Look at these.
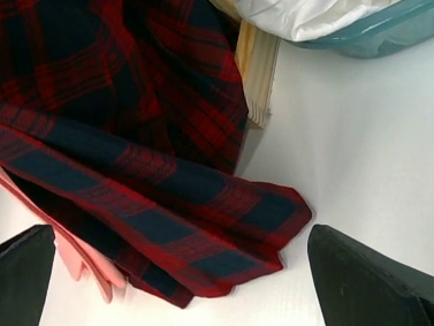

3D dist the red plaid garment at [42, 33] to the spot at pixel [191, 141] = 197mm
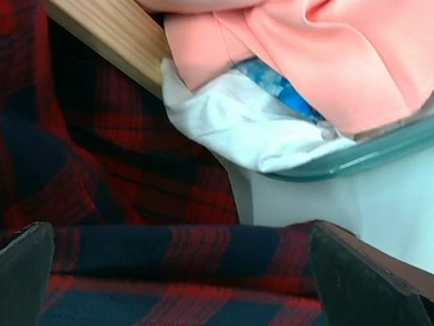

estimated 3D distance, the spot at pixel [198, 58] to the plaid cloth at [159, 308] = 200mm
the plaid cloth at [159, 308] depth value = 190mm
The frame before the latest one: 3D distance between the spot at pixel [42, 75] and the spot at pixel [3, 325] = 211mm
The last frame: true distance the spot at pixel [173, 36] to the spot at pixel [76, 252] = 221mm
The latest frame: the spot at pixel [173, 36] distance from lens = 338mm
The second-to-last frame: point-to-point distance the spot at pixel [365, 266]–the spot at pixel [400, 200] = 277mm
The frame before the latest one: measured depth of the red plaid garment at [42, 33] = 260mm
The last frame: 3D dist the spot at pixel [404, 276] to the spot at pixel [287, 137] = 199mm
